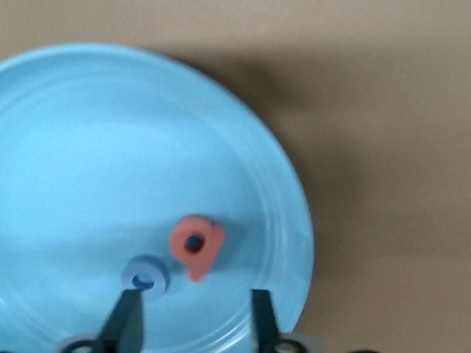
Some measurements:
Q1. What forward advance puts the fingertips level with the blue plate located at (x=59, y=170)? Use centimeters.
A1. 5.9

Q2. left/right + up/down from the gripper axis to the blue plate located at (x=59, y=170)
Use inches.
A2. left by 2.9, then up by 1.9

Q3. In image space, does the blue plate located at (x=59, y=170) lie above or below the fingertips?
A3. above

